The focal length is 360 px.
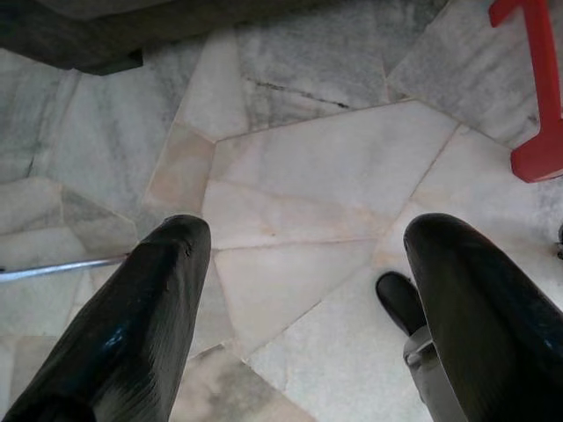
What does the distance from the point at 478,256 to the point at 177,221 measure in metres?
0.07

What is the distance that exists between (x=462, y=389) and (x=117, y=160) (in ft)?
2.80

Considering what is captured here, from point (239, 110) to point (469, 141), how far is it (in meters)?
0.44

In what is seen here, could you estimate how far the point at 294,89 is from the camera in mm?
709

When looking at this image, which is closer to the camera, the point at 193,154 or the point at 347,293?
the point at 347,293

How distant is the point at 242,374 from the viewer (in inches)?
27.88

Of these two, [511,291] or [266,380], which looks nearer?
[511,291]

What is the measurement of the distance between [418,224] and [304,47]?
27.24 inches

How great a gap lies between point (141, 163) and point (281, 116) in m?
0.33

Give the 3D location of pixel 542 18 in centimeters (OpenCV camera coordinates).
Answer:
(36.2, -27.5, 50.6)

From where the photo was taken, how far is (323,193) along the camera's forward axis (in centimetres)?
68.7

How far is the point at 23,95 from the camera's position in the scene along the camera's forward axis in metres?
0.88

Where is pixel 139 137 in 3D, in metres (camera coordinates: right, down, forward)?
(-0.326, -0.166, 0.790)

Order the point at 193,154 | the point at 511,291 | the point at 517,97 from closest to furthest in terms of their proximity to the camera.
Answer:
the point at 511,291
the point at 517,97
the point at 193,154

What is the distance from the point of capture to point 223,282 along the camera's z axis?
723 mm

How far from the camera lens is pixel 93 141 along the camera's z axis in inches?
32.37

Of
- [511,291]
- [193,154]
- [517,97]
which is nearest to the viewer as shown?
[511,291]

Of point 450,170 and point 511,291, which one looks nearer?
point 511,291

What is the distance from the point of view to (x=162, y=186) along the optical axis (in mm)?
768

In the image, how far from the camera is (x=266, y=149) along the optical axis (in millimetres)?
717

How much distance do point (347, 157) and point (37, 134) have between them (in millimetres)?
751

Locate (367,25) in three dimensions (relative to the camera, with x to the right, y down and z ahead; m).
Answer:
(0.155, -0.360, 0.683)

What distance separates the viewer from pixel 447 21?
65.3 centimetres
